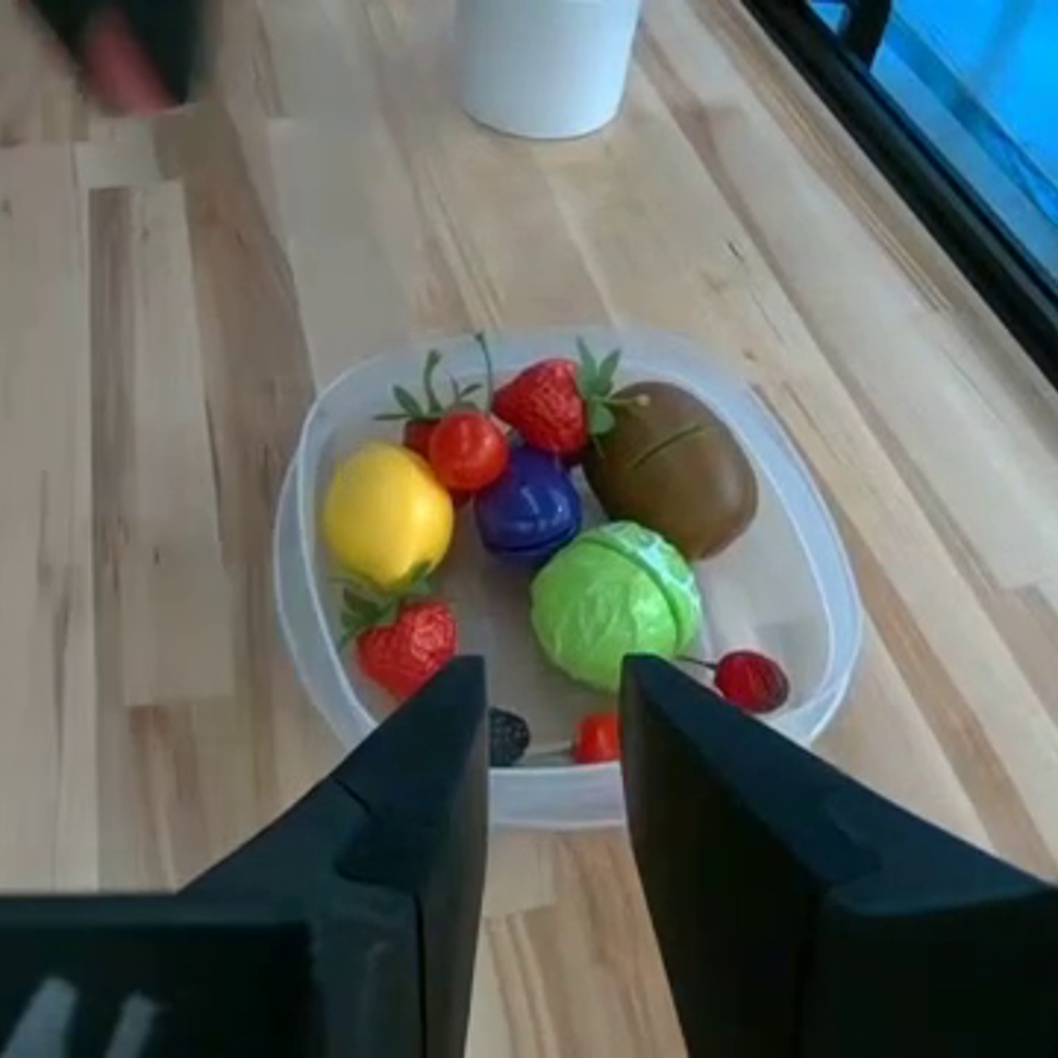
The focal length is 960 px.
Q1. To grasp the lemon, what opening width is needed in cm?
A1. 4.1

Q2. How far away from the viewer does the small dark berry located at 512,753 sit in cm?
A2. 29.8

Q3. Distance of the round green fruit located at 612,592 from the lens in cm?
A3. 29.0

